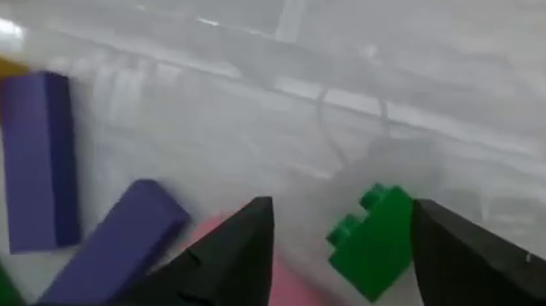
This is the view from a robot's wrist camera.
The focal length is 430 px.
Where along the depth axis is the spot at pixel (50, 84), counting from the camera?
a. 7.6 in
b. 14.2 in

a

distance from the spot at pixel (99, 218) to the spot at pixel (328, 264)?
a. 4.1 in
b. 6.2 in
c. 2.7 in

a

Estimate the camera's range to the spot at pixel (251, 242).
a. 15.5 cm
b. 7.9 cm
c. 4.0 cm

b

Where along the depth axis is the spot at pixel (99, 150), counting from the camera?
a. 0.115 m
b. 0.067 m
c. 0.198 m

c

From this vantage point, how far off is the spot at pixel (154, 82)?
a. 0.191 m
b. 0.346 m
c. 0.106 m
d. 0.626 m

a

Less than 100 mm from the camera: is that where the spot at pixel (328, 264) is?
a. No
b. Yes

a

